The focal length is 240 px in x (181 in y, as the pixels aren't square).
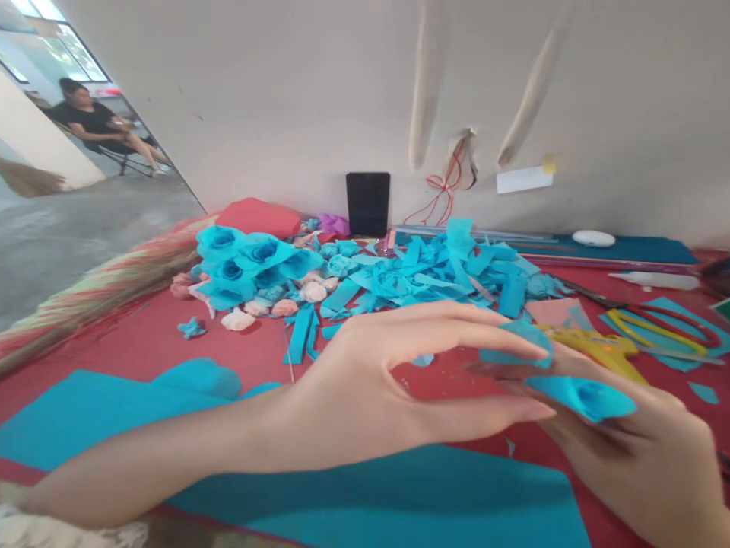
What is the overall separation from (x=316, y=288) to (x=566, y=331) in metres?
0.325

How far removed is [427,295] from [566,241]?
0.331 meters

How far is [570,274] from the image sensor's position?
0.384 m

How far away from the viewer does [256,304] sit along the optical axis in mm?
334

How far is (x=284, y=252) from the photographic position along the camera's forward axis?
0.310 metres

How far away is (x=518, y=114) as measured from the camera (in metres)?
0.302

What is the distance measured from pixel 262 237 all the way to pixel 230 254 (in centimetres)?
4.6

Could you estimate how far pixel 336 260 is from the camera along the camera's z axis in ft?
1.185

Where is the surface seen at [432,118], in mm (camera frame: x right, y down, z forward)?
(92, -281, 322)

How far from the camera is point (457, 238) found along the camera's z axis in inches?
14.35

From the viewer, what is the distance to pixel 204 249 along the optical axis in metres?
0.296

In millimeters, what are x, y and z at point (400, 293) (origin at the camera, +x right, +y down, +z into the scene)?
(51, 38, 340)

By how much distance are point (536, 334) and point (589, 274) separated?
0.418 m

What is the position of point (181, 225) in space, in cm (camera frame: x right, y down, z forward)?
(-36.5, -12.8, 48.4)

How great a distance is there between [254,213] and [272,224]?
0.129 feet

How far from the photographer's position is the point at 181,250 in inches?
16.83

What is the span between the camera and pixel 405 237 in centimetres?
45.2

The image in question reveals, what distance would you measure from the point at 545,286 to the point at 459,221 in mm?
180
